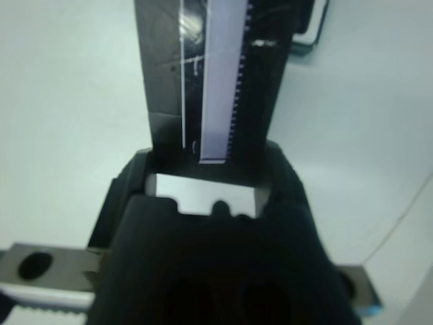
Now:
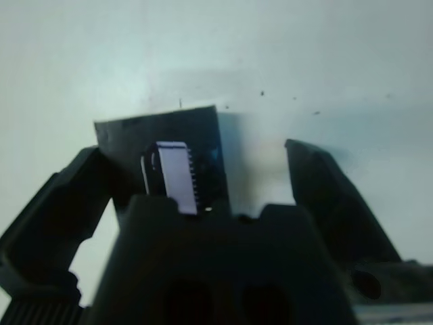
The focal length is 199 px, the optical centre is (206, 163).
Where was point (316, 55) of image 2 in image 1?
out of view
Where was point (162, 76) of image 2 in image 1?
out of view
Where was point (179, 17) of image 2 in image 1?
out of view
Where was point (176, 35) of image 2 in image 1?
out of view
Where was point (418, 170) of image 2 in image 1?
out of view
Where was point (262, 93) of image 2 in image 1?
out of view
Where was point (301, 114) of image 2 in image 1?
out of view
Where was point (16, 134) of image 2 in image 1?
out of view
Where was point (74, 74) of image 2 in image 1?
out of view
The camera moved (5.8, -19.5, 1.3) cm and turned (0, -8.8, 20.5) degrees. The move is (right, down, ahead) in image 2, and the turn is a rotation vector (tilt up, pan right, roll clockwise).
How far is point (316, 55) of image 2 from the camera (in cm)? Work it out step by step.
Match in image 1: out of view, so can't triangulate
Depth ~ 12.2 cm
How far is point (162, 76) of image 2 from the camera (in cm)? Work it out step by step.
Match in image 1: out of view, so can't triangulate
Depth ~ 13.4 cm
